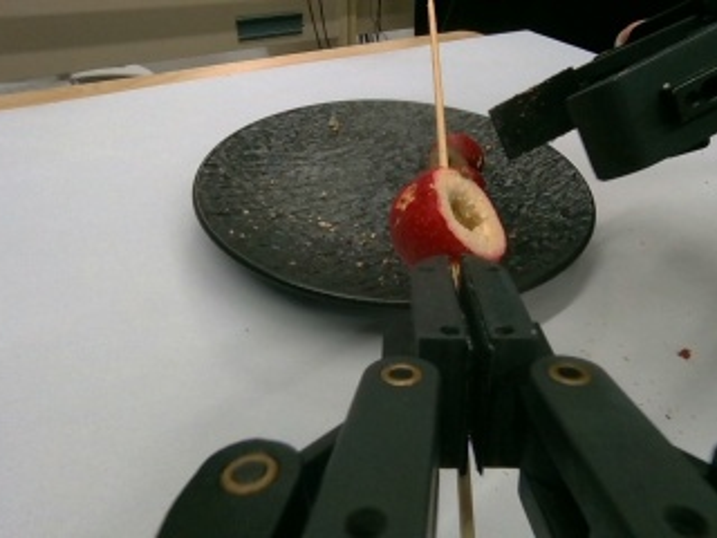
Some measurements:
<question>Tell me how far into the scene the surface at [608, 357] sits, measured from the camera. Give it in cm.</question>
<answer>19.2</answer>
<question>Tell me how far into the scene the surface at [209, 146] sits, measured from the camera. Give it in cm.</question>
<answer>33.2</answer>
<question>Tell me how far into the scene the surface at [16, 32] sits, measured from the camera. Give it in cm.</question>
<answer>121.4</answer>
<question>Tell me how far into the scene the surface at [32, 391] sits, measured from the camera. Give it in cm.</question>
<answer>18.0</answer>
